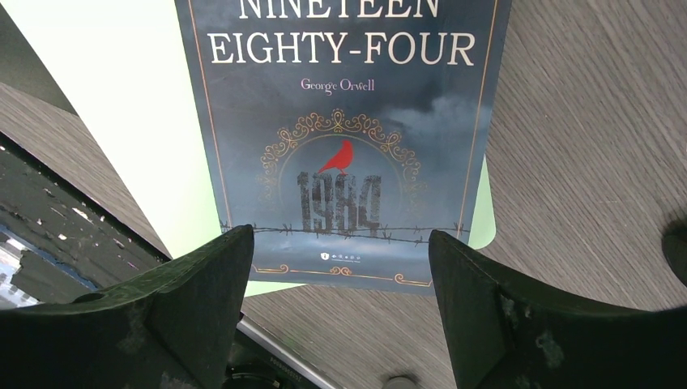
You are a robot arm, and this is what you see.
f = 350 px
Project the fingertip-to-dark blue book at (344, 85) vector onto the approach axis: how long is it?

roughly 2.5 inches

